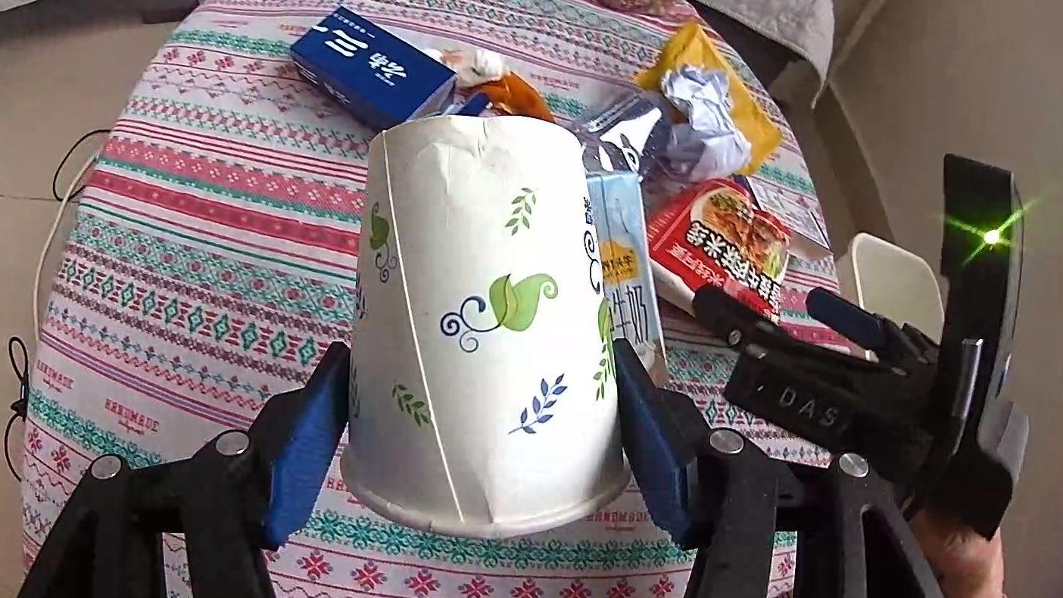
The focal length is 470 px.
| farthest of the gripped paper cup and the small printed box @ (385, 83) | the small printed box |
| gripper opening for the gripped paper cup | 58 mm |
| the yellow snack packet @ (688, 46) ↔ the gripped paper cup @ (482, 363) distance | 330 mm |
